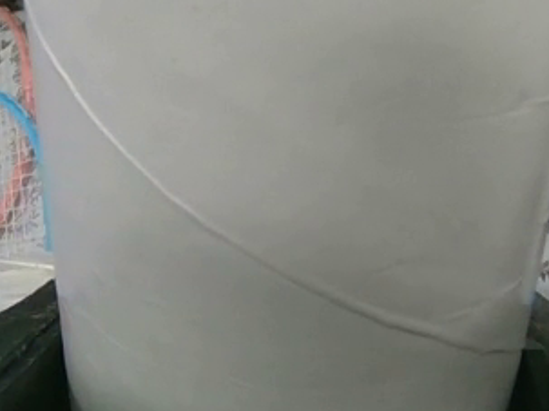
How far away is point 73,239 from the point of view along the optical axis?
3.05 inches

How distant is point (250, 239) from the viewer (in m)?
0.07

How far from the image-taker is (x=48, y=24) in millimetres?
67

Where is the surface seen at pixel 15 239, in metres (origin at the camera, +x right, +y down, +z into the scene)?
(-0.173, 0.022, 0.531)

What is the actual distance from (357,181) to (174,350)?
0.03 metres

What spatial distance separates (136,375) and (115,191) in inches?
0.79

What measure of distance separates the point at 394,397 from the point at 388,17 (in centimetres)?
3.8

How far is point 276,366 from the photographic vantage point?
0.240 feet

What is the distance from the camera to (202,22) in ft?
0.20

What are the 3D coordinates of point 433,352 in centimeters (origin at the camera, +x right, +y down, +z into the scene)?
(1.5, 1.4, 7.5)

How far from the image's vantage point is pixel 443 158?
0.07 metres

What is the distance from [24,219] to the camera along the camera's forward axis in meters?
0.53

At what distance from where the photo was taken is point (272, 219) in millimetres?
66

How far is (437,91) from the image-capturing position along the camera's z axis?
62mm

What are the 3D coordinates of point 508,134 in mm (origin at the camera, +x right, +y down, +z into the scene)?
(20, -6, 66)

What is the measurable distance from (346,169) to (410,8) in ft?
0.05
